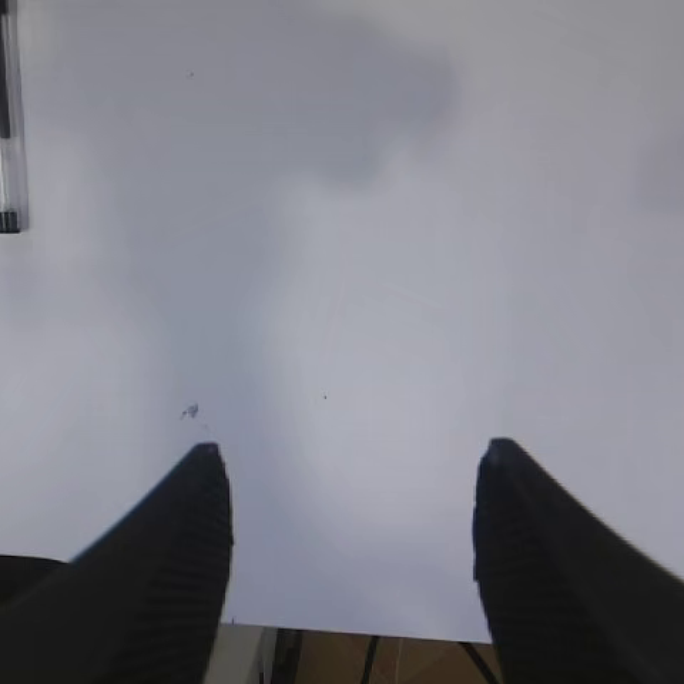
| the pen near (3, 86) gripper-relative location | Left: 13.0 cm, up: 4.1 cm, forward: 19.0 cm |
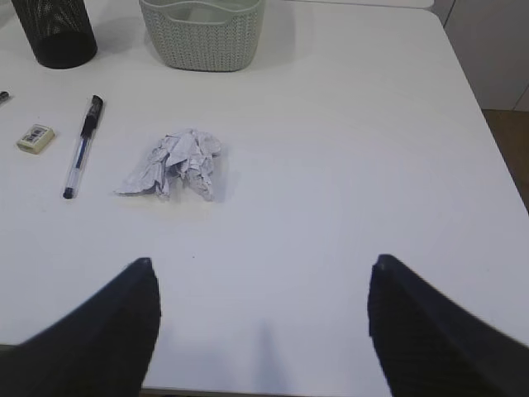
| the basket near (204, 35) gripper-relative location | Left: 6.1 cm, up: 3.2 cm, forward: 41.9 cm |
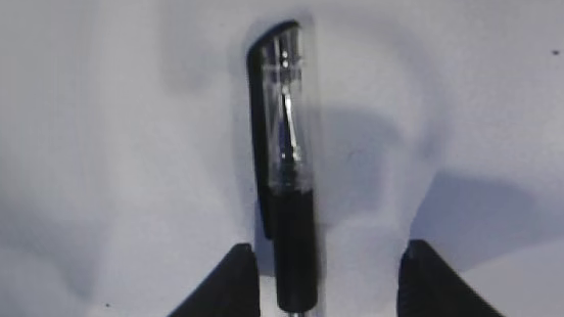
| the pen near (278, 98) gripper-relative location | Left: 1.0 cm, up: 3.8 cm, forward: 0.7 cm |
